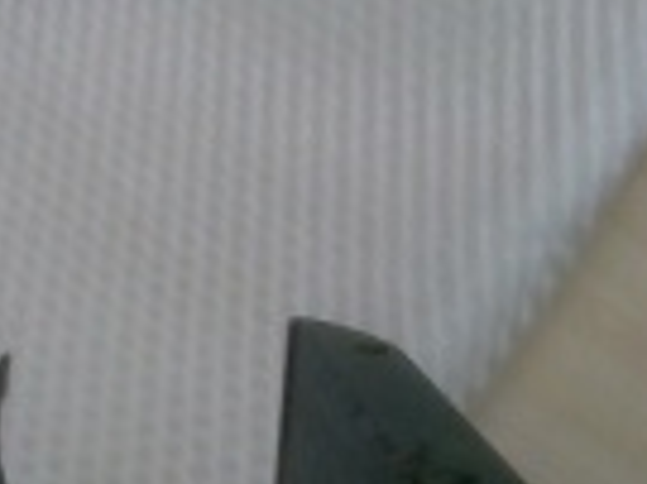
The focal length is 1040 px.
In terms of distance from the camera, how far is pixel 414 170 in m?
0.206

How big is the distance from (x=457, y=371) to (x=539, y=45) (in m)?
0.075

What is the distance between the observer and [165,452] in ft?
0.548

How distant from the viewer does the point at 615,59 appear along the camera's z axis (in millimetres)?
226

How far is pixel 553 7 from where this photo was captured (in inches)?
9.16

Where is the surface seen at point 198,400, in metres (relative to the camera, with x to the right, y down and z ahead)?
(-0.021, 0.026, 0.174)

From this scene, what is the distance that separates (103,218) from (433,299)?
6.0cm

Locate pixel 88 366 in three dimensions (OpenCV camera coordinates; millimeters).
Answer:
(-39, 21, 173)

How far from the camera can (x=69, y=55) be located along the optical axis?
206 millimetres

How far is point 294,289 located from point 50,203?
47 mm

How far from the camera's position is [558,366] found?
0.626 feet

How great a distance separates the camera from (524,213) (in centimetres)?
20.4

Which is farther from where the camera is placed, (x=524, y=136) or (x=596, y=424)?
(x=524, y=136)

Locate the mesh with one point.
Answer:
[136, 481]

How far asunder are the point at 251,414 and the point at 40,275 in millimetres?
44

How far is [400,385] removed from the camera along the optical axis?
0.091 meters
